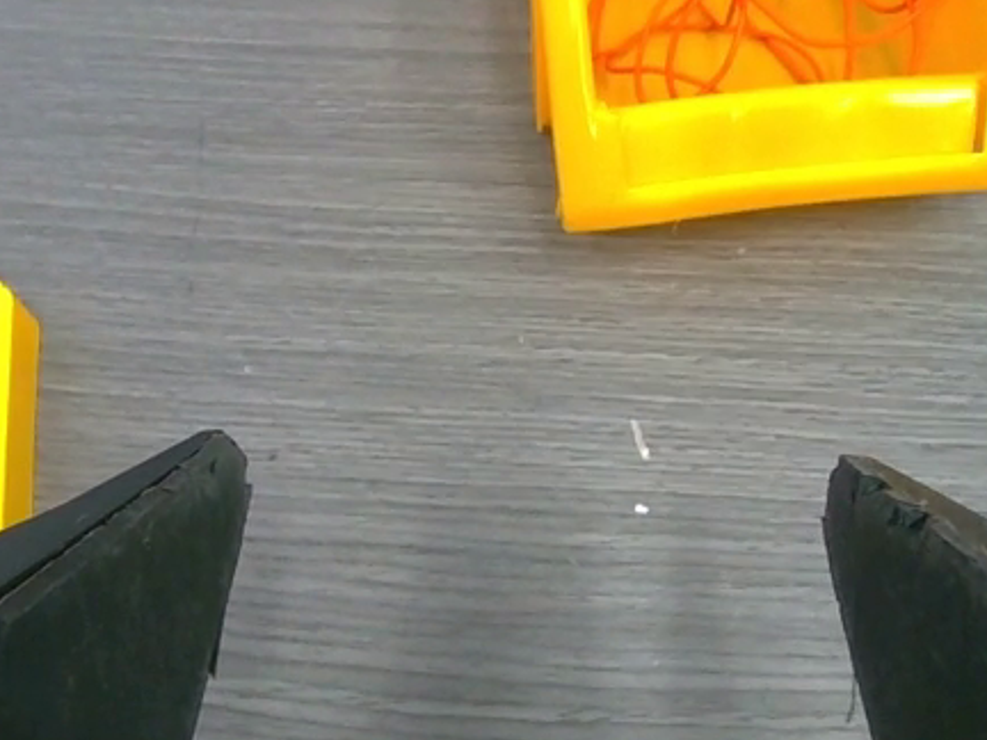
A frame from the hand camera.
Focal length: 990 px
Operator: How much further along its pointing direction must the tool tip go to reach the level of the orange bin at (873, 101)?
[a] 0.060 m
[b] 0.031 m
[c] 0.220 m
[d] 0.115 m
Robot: [d]
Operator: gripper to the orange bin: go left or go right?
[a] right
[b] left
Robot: [a]
